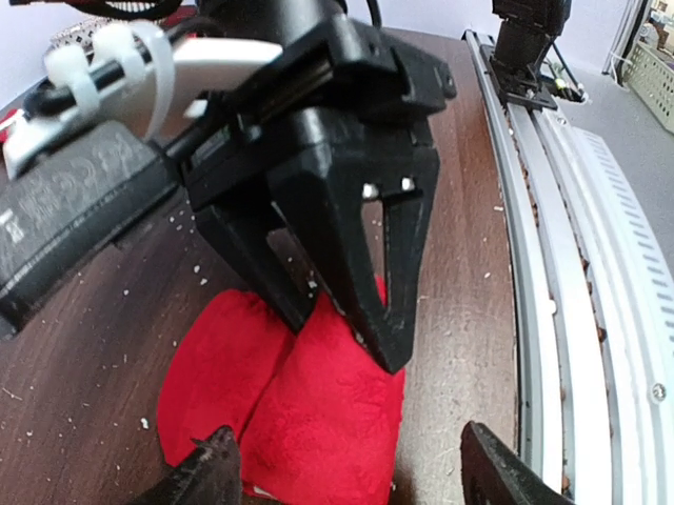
1. Quick one: depth of the surface at 434,118? Answer in a sentence.
The distance between the lens and the surface at 434,118 is 0.282 meters.
2. Has the surface at 385,25 got more than 0.71 meters of space between it and the camera?
Nope.
3. Tell me how far into the scene the surface at 647,320 sits, measured from the camera. Answer in a sentence.
The camera depth at the surface at 647,320 is 0.158 meters.
4. Estimate the distance between the camera and the surface at 110,288. Answer in a sentence.
From the lens, the surface at 110,288 is about 0.163 meters away.
5. From the viewpoint of this shot, is the surface at 375,246 under 0.08 meters away?
Nope.
